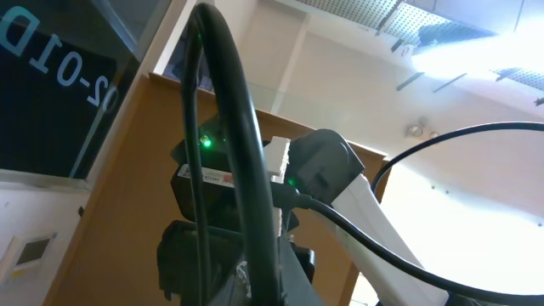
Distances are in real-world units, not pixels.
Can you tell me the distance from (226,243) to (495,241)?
9.353 feet

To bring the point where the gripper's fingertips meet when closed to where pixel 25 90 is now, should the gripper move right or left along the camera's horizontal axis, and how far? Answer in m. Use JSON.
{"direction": "left", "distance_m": 0.514}

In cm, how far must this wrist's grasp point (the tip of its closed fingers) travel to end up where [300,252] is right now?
8.5

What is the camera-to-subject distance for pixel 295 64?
7.904 feet

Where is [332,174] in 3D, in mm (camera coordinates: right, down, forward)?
(56, 19, 257)

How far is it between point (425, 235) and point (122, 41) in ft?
7.977

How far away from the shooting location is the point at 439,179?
230.9cm

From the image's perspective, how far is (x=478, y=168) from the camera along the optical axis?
2.315 meters

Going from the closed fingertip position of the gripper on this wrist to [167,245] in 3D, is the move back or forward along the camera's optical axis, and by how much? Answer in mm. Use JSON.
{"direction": "forward", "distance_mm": 70}

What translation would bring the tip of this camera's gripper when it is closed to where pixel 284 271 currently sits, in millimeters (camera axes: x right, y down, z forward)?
(4, -5, -27)

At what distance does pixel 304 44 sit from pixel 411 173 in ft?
4.751

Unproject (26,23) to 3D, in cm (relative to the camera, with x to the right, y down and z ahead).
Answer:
(-47.2, -25.1, 52.6)

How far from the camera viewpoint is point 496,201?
2276 mm

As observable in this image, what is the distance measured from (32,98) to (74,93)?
119 mm

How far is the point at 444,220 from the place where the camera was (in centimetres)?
225.8

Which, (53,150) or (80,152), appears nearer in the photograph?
(53,150)

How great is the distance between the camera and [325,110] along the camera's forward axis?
2.349 m

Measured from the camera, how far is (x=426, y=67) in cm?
218.9

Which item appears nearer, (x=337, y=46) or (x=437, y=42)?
(x=437, y=42)

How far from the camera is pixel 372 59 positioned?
2.428 metres

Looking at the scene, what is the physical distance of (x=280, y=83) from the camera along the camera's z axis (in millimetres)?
2360

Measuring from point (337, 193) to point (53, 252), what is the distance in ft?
2.841

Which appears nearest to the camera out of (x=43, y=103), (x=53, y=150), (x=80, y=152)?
(x=43, y=103)

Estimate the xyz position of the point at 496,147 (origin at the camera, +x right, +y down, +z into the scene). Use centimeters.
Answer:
(192.5, -5.5, 234.1)

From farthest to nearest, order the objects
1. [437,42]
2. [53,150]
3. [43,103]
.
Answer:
[437,42] → [53,150] → [43,103]

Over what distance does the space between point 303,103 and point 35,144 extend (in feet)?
6.388
